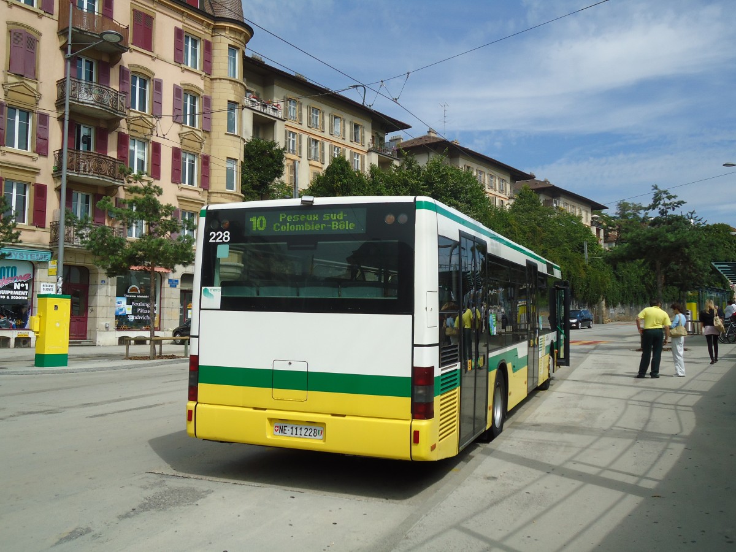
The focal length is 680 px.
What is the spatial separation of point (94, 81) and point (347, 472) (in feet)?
102

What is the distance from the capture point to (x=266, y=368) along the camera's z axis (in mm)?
6504

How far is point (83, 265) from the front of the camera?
32531mm

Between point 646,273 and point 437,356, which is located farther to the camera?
point 646,273

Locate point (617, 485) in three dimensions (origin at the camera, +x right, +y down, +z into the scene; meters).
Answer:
(2.46, 2.07, 6.69)

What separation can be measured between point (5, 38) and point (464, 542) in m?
31.7

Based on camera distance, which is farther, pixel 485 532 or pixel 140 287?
pixel 140 287

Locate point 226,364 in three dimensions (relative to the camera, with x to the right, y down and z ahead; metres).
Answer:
(-1.40, 0.87, 6.66)

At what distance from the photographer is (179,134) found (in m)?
36.9

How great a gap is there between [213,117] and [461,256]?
34802 millimetres

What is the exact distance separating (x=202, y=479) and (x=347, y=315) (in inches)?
86.1

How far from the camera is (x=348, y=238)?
638 centimetres

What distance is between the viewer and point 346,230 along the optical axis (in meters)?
6.40

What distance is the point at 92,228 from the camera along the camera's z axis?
25.6 metres

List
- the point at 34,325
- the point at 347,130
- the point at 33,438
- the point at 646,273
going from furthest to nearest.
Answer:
the point at 347,130 → the point at 646,273 → the point at 34,325 → the point at 33,438

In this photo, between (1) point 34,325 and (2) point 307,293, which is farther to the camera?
(1) point 34,325

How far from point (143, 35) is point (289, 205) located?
32.8m

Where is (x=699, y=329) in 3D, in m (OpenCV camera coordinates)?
(19.91, 3.22, 40.66)

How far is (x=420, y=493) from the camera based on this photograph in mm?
6324

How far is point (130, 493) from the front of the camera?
609 centimetres

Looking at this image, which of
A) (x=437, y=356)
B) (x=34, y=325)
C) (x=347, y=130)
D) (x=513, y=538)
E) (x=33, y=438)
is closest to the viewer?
(x=513, y=538)

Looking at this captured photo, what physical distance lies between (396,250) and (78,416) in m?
7.15

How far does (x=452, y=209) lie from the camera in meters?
7.15
